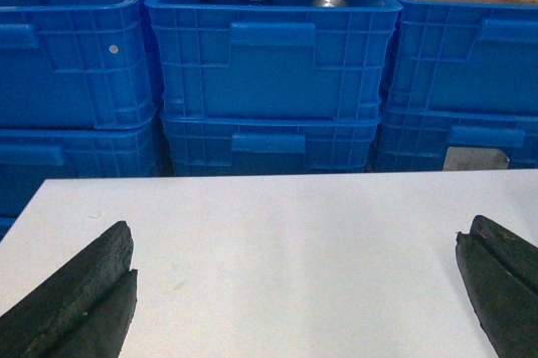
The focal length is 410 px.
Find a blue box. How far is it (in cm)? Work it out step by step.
Pixel: (284, 59)
Endpoints: (157, 37), (388, 40)
Apparent size = √((388 − 157)² + (40 − 37)²) = 231 px
Real size ≈ 28.7 cm
Depth = focal length × real size ÷ apparent size = 410 × 28.7 ÷ 231 = 50.9 cm
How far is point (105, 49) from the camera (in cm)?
47.6
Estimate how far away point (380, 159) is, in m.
0.65
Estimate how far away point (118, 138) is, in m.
0.53
